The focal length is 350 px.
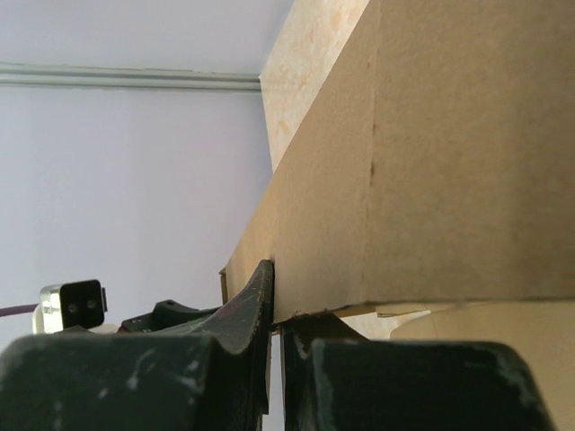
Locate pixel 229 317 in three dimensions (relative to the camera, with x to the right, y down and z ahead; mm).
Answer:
(-14, 24, 85)

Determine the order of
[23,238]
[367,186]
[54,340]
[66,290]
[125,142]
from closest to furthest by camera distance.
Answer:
[54,340]
[367,186]
[66,290]
[23,238]
[125,142]

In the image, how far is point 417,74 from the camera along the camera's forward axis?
0.060m

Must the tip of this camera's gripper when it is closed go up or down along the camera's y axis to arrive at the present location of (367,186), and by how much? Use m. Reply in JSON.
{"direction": "up", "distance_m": 0.026}

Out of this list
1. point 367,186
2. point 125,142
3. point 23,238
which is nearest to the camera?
point 367,186

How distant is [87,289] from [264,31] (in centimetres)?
54.2

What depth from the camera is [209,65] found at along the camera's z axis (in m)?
0.729

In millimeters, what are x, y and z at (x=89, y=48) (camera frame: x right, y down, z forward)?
(-356, -305, 626)

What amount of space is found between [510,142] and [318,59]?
0.485 metres

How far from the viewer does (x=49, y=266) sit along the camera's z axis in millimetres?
628

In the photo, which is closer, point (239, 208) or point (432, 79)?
point (432, 79)

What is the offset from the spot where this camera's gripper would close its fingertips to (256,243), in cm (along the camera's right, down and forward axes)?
(-1.1, -0.8, 2.1)

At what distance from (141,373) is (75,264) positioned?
0.720m

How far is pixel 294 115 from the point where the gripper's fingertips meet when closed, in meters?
0.491

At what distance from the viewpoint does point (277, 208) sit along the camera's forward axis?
0.432 feet

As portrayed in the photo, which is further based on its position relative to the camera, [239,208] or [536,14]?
[239,208]

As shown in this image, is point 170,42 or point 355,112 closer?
point 355,112

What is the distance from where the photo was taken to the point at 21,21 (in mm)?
545

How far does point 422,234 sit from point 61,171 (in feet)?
2.484

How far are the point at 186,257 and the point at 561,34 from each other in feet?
2.282

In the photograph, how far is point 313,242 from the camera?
85mm

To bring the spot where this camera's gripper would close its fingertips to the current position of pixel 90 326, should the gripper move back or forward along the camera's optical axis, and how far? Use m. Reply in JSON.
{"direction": "forward", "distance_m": 0.154}

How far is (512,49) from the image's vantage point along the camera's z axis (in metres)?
0.061

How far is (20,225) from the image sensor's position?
624 millimetres

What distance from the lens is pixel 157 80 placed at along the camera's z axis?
28.57 inches

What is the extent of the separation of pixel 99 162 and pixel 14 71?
0.717ft

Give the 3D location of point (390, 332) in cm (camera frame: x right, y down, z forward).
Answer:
(11.4, 12.7, 38.9)
